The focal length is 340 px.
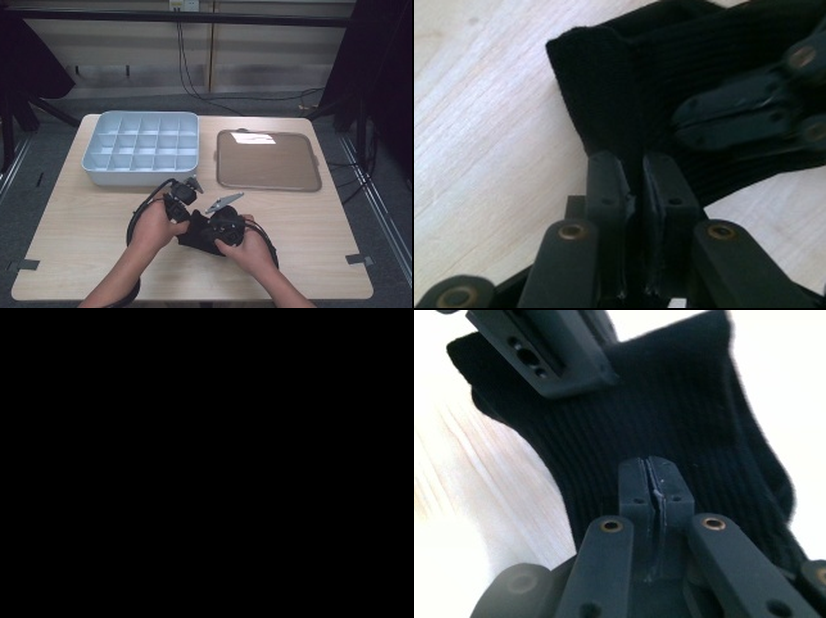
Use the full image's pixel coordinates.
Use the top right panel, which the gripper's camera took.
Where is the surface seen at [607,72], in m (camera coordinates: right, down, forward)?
(-0.004, -0.022, 0.094)

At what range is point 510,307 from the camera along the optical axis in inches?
2.48

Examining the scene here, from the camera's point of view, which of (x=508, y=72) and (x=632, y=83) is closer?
(x=632, y=83)

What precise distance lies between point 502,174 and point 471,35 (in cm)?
5.9

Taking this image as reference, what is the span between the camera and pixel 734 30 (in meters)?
0.111

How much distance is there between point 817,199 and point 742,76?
0.342 feet

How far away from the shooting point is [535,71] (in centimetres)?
14.2

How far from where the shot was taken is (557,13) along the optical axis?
143 millimetres

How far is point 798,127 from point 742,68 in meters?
0.031

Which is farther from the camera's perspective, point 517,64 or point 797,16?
point 517,64

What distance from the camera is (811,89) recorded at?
0.100 metres

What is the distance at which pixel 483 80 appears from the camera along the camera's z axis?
13.8 cm

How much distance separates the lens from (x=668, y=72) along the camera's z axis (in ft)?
0.348

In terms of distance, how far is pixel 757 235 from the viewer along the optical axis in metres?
0.169

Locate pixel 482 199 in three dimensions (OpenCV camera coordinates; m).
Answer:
(-0.058, 0.019, 0.140)

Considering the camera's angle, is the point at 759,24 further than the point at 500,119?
No

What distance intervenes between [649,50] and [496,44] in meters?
0.072
